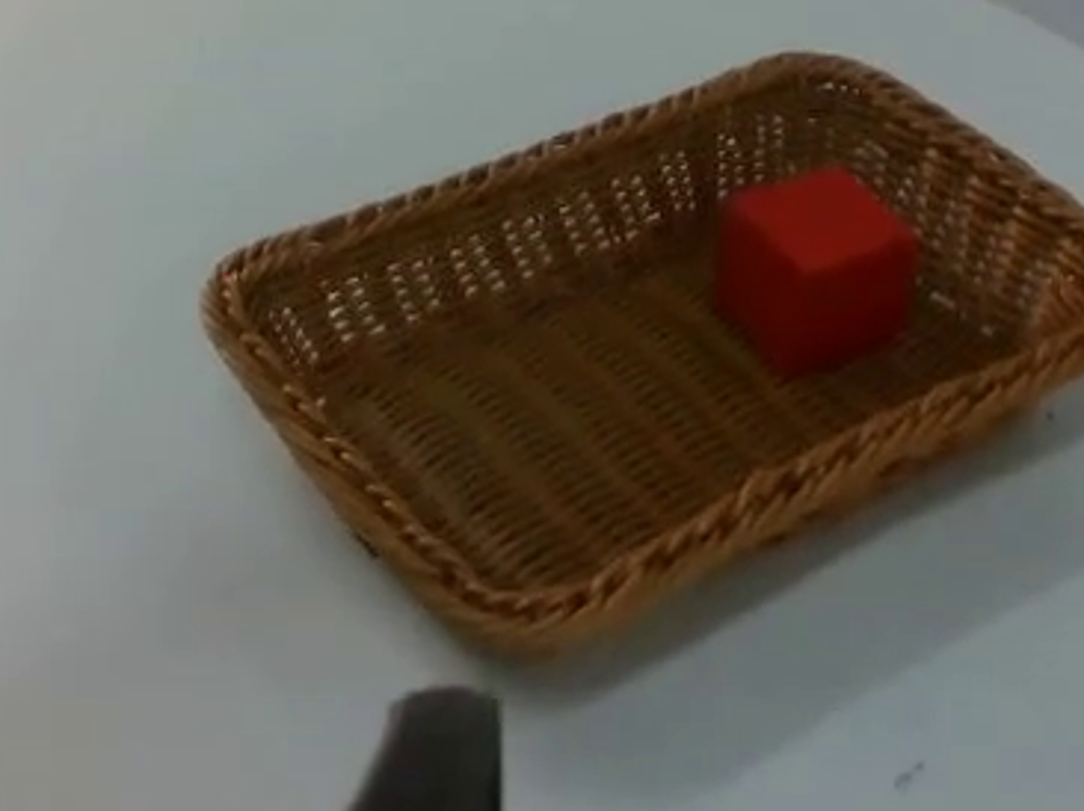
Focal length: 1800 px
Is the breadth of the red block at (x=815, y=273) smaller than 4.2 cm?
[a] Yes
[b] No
b
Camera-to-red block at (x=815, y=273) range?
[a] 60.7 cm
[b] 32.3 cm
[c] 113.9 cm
a
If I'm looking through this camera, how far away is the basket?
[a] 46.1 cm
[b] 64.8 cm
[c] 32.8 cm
b
